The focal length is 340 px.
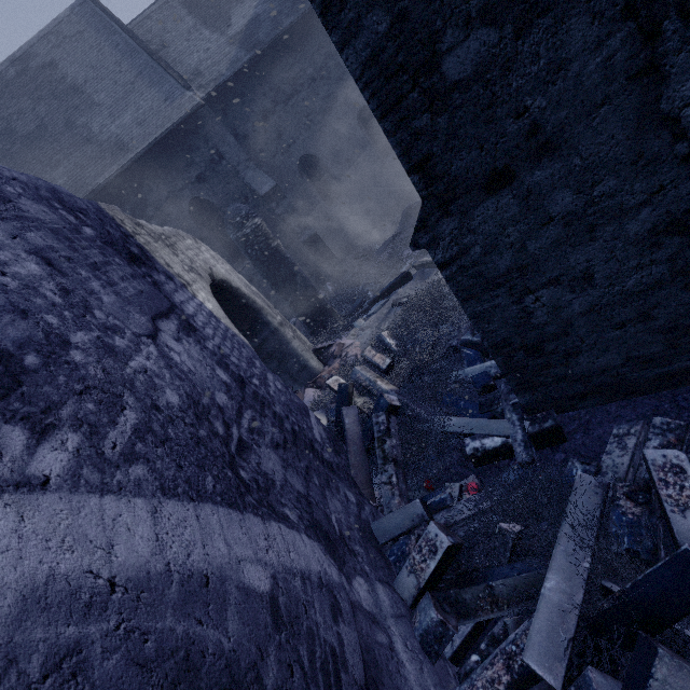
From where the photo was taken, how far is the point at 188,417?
73.2 inches

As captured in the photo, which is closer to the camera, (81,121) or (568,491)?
(568,491)

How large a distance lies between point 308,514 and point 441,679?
1.21m

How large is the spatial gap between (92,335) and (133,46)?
15.5 m

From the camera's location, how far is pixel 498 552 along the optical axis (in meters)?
2.52

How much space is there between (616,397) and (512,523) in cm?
146

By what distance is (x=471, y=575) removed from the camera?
98.7 inches

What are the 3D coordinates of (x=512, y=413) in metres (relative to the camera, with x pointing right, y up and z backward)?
(1.64, -0.67, -3.38)

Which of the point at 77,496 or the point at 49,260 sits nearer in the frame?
the point at 77,496

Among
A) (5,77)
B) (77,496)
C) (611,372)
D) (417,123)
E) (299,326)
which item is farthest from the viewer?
(5,77)

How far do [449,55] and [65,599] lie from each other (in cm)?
282

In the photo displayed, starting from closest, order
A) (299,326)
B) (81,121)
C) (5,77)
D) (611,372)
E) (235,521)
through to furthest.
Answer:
(235,521) < (611,372) < (299,326) < (81,121) < (5,77)

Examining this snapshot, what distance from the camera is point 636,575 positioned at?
2.02 m

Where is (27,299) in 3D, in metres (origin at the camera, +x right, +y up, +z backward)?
(-1.37, 0.20, -1.49)

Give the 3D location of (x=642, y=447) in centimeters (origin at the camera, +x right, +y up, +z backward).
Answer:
(220, -76, -255)

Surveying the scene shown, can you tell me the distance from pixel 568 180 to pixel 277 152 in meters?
12.3

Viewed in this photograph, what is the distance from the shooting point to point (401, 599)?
7.98 ft

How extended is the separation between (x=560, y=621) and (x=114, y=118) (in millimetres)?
15520

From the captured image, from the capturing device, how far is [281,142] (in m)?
12.2

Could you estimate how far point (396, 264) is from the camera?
8922mm

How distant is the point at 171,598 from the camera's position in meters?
1.05

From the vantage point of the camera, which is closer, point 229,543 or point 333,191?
point 229,543

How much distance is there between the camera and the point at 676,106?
1.86m
